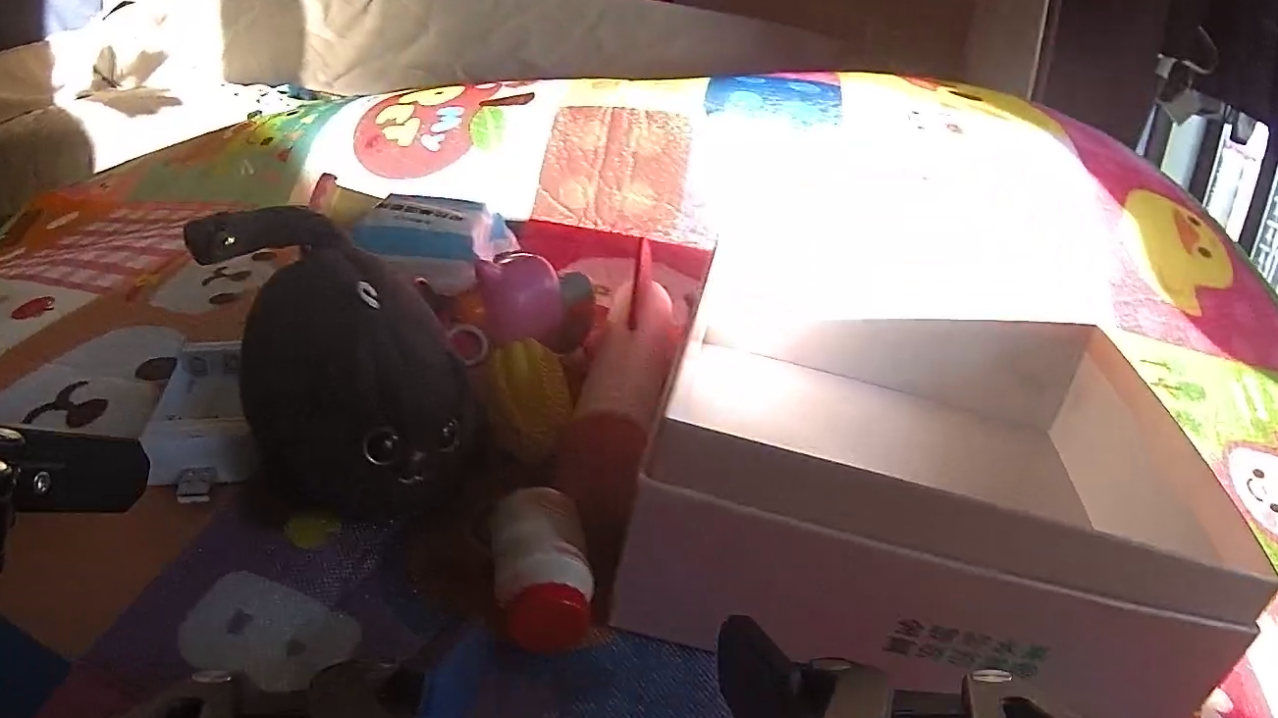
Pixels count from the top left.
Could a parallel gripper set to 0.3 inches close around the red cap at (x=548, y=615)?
No

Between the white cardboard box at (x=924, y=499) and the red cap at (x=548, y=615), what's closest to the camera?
The white cardboard box

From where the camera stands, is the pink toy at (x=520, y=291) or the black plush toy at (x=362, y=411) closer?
The black plush toy

